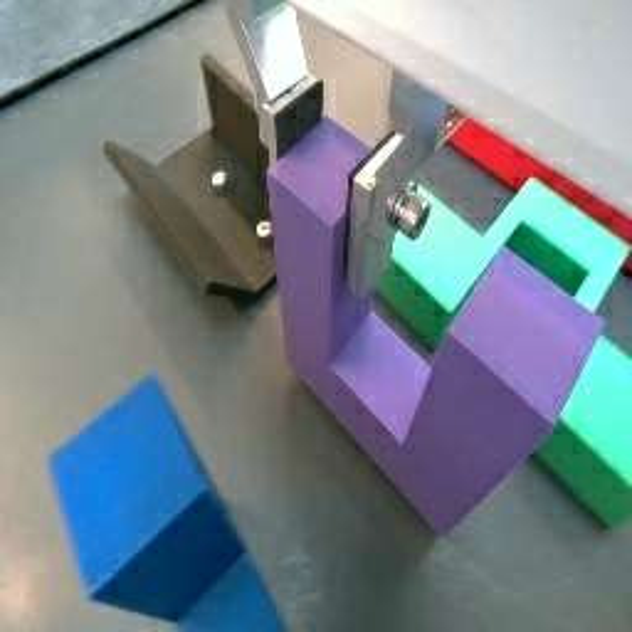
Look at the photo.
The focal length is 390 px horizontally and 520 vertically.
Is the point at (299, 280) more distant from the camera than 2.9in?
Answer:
Yes
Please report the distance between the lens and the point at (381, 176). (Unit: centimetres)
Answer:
10.8
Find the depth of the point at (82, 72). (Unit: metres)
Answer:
0.351
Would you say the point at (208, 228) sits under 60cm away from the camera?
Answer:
Yes
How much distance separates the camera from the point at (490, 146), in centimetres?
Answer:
27.2
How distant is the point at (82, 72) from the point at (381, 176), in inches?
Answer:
14.2
